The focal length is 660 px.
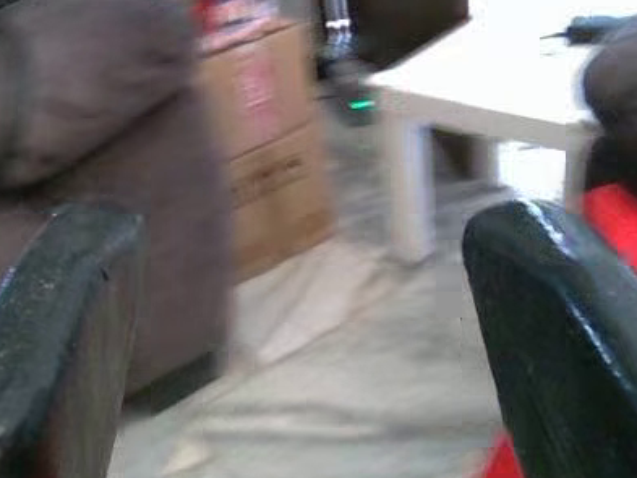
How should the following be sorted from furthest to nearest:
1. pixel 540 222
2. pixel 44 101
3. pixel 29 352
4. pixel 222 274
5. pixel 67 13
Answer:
pixel 222 274 > pixel 67 13 > pixel 44 101 > pixel 540 222 > pixel 29 352

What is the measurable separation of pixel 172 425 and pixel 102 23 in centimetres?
55.2

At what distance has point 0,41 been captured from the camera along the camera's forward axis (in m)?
0.74

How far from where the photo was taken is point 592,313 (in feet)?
0.23

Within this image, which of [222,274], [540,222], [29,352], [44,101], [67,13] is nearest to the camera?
[29,352]

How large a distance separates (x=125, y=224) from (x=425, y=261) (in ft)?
3.53

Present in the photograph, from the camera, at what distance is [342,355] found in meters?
0.99

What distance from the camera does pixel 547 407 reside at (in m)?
0.08

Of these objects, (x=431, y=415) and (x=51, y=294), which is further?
(x=431, y=415)

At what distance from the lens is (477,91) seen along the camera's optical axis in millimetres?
891

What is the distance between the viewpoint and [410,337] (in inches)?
39.73

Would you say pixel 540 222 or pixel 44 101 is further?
pixel 44 101

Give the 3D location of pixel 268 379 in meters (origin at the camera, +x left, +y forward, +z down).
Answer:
(0.075, 0.975, 0.206)

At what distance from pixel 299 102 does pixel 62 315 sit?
1.04 metres

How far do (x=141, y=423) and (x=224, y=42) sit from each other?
0.57 m

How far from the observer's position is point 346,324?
1047 mm

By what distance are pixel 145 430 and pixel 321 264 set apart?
0.41m

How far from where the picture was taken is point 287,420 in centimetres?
91.6

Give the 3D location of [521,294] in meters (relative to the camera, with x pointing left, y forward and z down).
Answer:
(-0.025, 0.086, 0.007)

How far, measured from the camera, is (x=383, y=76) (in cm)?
96.8

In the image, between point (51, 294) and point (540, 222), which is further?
point (540, 222)

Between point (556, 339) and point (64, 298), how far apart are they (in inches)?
2.10

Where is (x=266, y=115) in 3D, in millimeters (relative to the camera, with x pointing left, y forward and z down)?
(84, 1047, -197)
